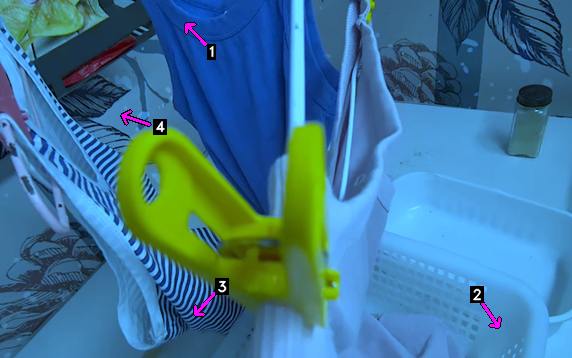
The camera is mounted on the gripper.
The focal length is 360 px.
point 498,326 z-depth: 16 in.
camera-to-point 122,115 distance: 29 in.
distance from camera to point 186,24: 17 in.
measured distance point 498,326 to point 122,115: 28 in.
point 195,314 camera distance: 13 in.
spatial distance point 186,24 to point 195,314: 12 in.
